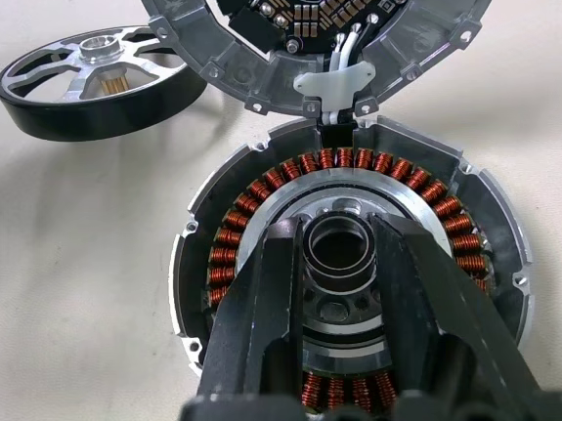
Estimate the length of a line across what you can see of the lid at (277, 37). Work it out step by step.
True span ≈ 8.1 cm
Opposite edges: (159, 37), (474, 37)
Apparent span = 474 - 159 = 315 px
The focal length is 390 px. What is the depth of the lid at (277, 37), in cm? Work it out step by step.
Depth = focal length * true span / apparent span = 390 * 8.1 / 315 = 10.0 cm
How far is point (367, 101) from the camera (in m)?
0.116
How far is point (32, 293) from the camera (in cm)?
13.3
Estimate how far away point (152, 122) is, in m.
0.141
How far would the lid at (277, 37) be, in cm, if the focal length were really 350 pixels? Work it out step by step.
Depth = focal length * true span / apparent span = 350 * 8.1 / 315 = 9.0 cm
